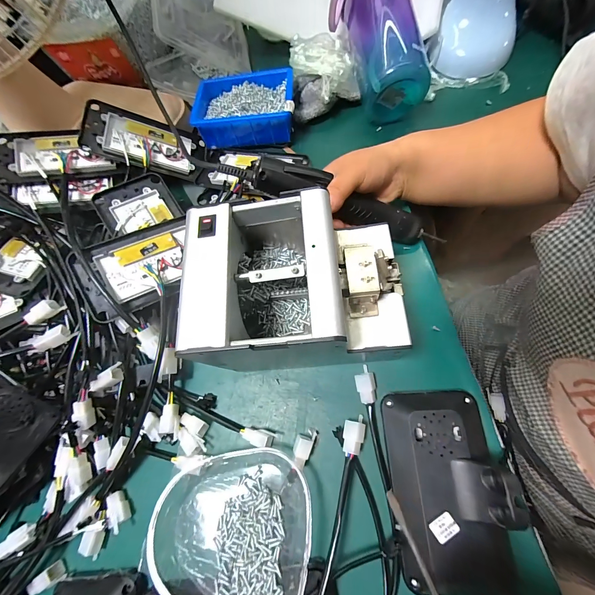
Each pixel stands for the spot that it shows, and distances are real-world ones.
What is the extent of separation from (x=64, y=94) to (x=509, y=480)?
0.755 meters

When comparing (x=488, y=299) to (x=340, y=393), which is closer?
(x=340, y=393)

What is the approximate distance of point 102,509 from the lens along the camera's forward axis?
0.977 feet

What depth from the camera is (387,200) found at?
330 millimetres

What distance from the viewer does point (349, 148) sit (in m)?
0.443

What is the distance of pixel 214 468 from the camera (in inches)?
11.59

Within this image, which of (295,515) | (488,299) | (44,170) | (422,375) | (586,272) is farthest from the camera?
(488,299)

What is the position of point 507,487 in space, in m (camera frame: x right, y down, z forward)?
(0.161, 0.145, 0.215)

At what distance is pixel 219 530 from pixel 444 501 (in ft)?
0.694

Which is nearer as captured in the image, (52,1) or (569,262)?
(569,262)

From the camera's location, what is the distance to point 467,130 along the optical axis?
0.309m

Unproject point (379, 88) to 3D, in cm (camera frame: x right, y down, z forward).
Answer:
(10.4, -26.6, 35.9)

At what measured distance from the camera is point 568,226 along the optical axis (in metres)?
0.229

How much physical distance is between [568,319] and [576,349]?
0.025m

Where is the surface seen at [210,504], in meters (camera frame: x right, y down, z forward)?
(-0.088, 0.208, 0.282)

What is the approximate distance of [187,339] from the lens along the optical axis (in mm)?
202

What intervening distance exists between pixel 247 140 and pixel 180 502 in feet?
1.566

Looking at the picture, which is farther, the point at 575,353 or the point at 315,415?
the point at 315,415

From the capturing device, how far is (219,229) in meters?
0.227

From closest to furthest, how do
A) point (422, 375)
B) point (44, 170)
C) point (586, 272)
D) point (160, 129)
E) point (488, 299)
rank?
point (586, 272)
point (422, 375)
point (44, 170)
point (160, 129)
point (488, 299)

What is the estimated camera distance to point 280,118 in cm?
39.7

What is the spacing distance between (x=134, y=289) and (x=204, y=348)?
0.185 meters

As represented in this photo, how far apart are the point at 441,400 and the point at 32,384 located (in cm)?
45.9
